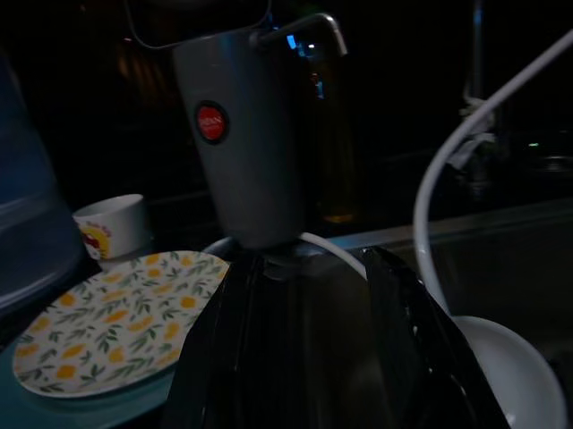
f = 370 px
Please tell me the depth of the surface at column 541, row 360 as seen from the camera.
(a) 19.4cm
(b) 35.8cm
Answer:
(b) 35.8cm
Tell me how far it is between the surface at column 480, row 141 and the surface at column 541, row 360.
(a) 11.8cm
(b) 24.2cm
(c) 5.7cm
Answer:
(b) 24.2cm
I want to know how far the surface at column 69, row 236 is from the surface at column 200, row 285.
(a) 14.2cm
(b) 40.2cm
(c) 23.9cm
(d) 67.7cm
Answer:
(c) 23.9cm
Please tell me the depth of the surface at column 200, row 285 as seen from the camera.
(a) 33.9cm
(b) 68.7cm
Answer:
(a) 33.9cm
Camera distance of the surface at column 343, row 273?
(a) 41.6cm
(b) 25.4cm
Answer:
(a) 41.6cm
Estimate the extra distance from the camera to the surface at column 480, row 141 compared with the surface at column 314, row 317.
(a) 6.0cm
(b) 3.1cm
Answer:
(a) 6.0cm
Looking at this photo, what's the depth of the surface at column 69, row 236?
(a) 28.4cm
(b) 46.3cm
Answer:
(b) 46.3cm
